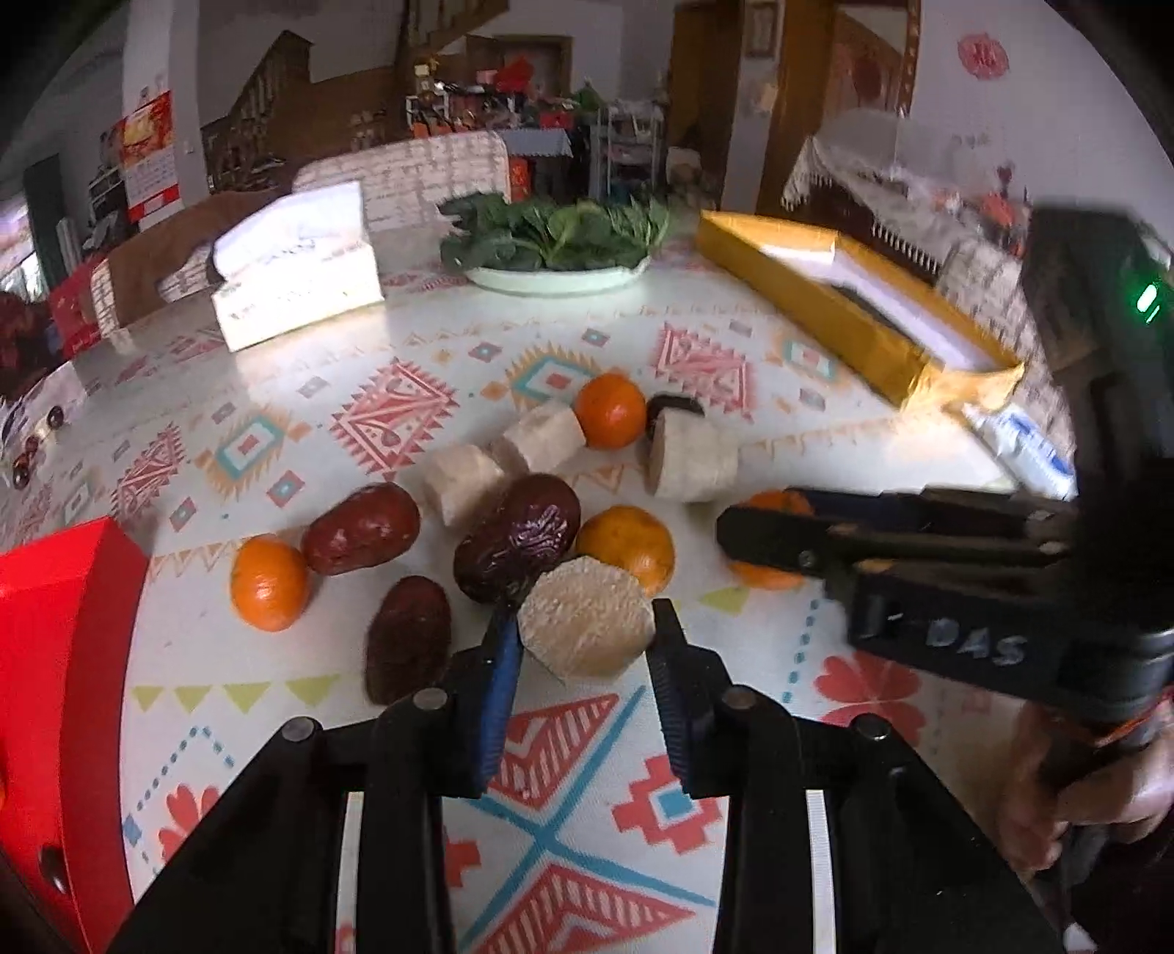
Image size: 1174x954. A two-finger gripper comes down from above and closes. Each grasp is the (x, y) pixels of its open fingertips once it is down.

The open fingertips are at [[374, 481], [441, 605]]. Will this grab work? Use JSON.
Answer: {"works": false, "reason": "blocked"}

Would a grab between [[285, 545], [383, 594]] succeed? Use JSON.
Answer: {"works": true}

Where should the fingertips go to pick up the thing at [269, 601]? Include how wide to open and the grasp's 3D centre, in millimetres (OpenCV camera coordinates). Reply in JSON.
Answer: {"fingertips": [[310, 510], [357, 647]], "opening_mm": 70, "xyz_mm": [-95, 28, 147]}

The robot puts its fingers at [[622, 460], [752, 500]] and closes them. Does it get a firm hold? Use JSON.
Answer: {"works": true}

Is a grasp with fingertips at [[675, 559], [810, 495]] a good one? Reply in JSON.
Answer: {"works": false, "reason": "misses"}

